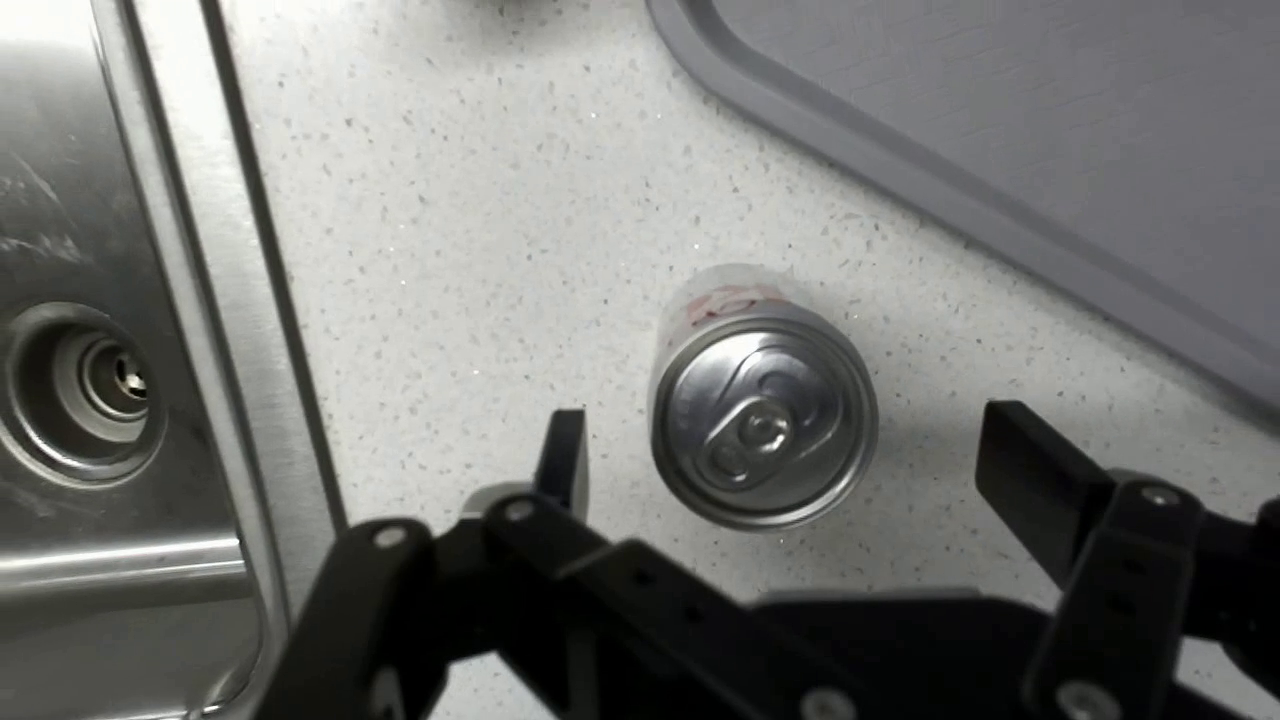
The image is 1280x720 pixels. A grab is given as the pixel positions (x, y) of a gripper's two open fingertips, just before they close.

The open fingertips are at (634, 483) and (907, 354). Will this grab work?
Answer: Yes

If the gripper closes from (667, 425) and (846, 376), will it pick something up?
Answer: No

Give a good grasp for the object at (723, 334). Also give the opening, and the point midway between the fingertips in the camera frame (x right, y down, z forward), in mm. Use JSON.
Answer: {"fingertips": [[620, 439], [897, 361]], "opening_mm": 80, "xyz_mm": [31, 11, 205]}

